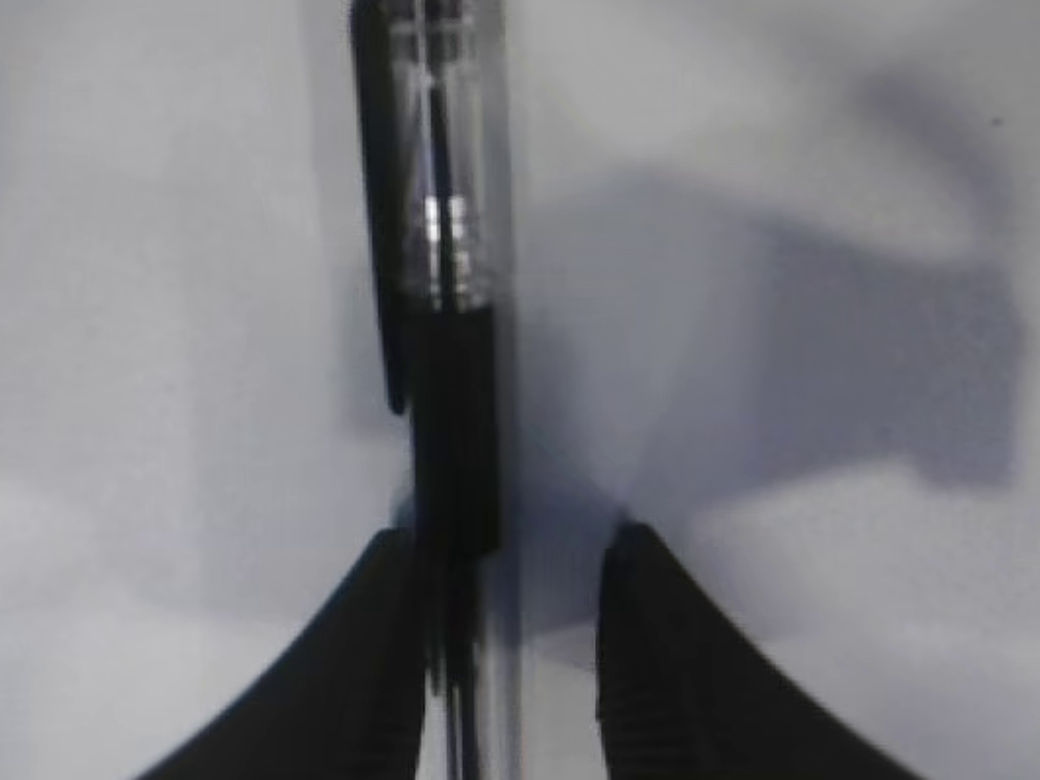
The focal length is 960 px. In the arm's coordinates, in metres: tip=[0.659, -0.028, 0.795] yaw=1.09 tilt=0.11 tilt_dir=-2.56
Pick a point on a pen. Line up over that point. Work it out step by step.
Pen: at (455, 373)
Spot straight below the gripper: (505, 556)
Offset right in the image: about -0.005 m
Offset up in the image: about 0.027 m
Image right, in the arm's axes = (cos(yaw), sin(yaw)) = (cos(1.09), sin(1.09)) = (0.462, 0.887)
Image up, in the arm's axes = (-sin(yaw), cos(yaw)) = (-0.887, 0.462)
Move = offset right * image right + offset up * image up = -0.005 * (0.462, 0.887) + 0.027 * (-0.887, 0.462) = (-0.026, 0.008) m
New position = tip + move = (0.659, -0.028) + (-0.026, 0.008) = (0.633, -0.020) m
Length of the move = sqrt((-0.026)^2 + 0.008^2) = 0.027 m
Already lined up (within 0.02 m)? 0.027 >= 0.02, so no
